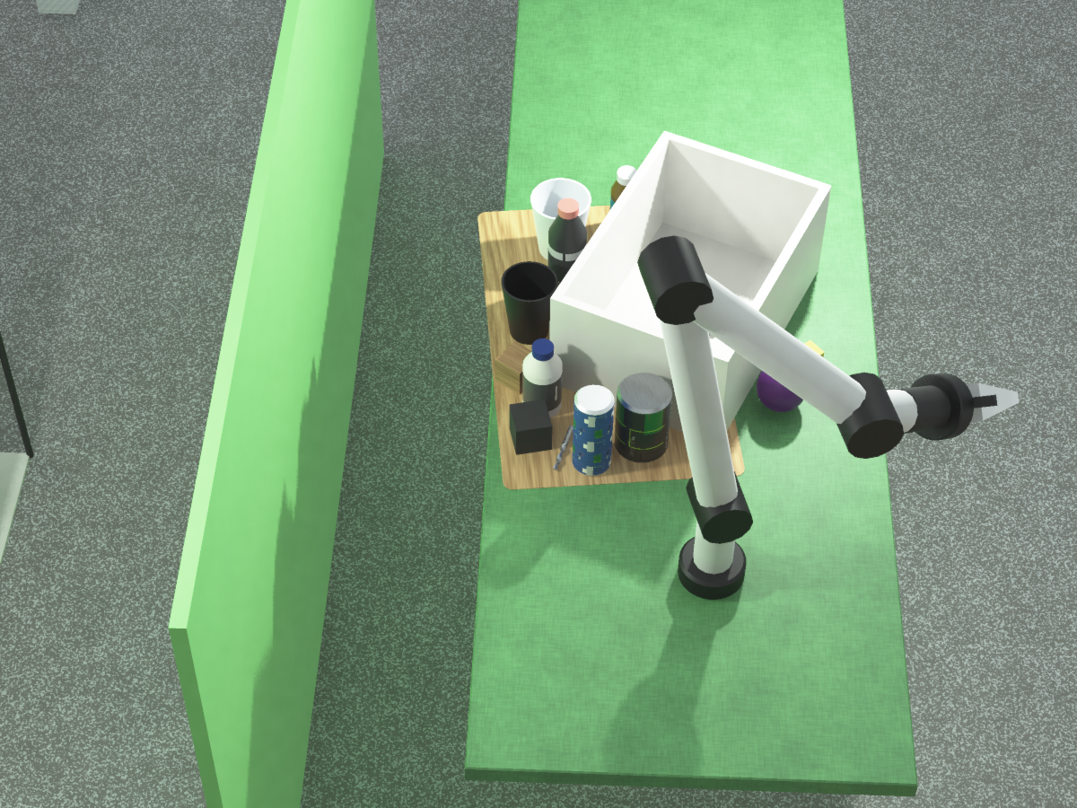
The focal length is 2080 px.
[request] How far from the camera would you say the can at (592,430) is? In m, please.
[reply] 2.74 m
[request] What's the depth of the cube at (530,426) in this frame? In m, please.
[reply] 2.81 m
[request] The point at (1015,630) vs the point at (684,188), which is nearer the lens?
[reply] the point at (684,188)
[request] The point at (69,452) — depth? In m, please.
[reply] 3.83 m
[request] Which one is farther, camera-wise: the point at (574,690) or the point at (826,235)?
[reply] the point at (826,235)
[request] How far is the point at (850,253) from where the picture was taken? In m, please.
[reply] 3.11 m
